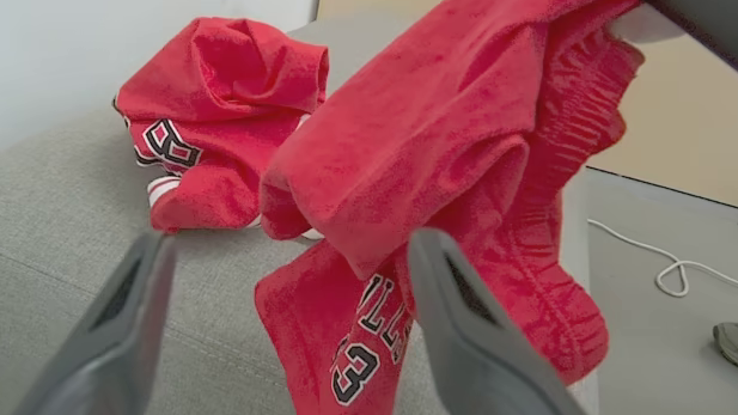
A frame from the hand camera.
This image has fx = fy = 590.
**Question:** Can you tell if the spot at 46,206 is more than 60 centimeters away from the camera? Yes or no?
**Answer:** no

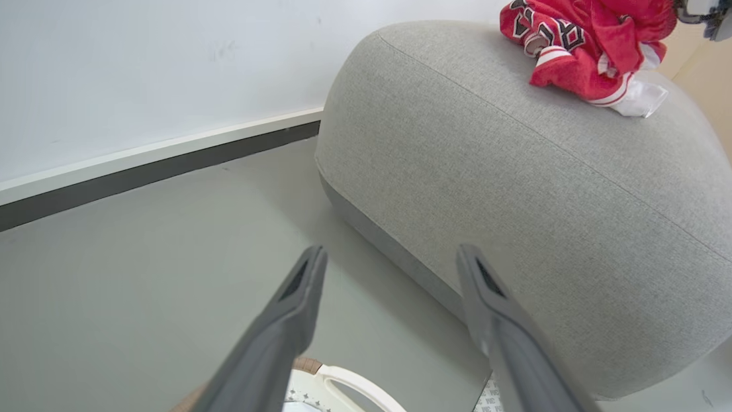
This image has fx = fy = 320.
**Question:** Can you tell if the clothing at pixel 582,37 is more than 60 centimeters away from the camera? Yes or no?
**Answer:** no

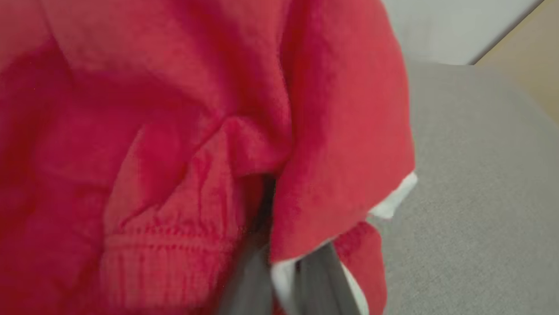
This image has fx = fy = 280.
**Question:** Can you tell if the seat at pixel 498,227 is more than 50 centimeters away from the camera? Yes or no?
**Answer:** no

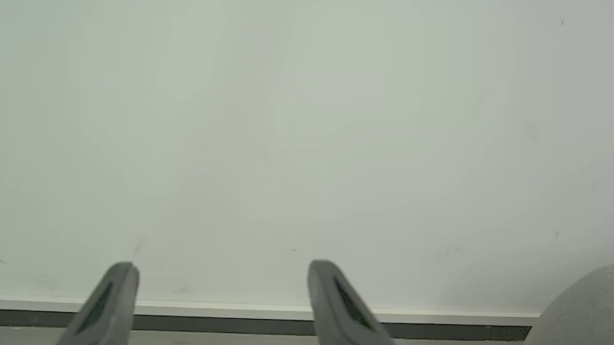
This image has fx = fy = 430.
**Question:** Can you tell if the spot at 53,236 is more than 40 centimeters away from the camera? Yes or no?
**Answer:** yes

